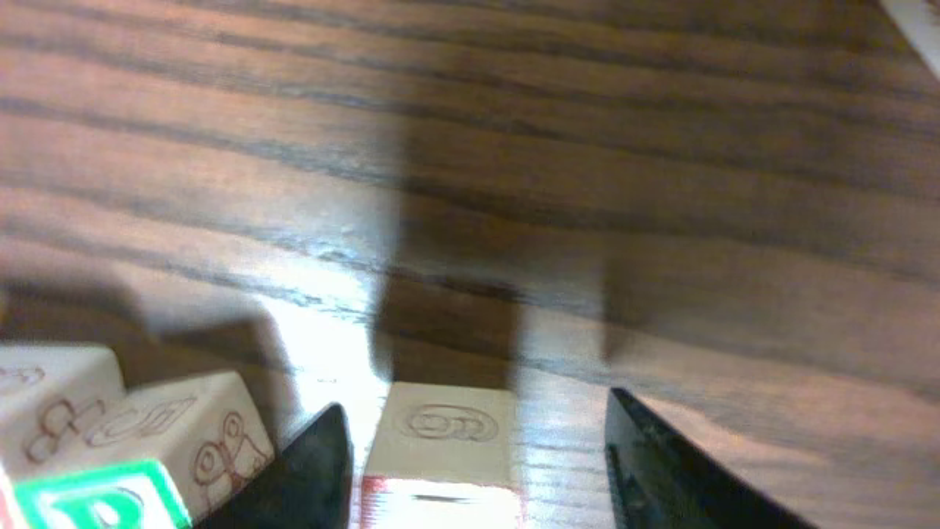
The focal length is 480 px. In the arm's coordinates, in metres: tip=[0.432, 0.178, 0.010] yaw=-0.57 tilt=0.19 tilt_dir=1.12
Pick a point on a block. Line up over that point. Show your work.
Block: at (60, 379)
Spot straight below the gripper: (465, 411)
Gap right in the picture ≈ -0.080 m
Gap up in the picture ≈ 0.012 m
Picture right, in the arm's axes = (cos(yaw), sin(yaw)) = (cos(-0.57), sin(-0.57)) = (0.842, -0.540)
Picture up, in the arm's axes = (-sin(yaw), cos(yaw)) = (0.540, 0.842)
Move = gap right × picture right + gap up × picture up = -0.080 × (0.842, -0.540) + 0.012 × (0.540, 0.842) = (-0.061, 0.053) m
Goal = tip + move = (0.432, 0.178) + (-0.061, 0.053) = (0.371, 0.231) m
Length of the move = √((-0.061)² + 0.053²) = 0.081 m
Lined up to begin with (within 0.02 m)? 0.081 ≥ 0.02, so no
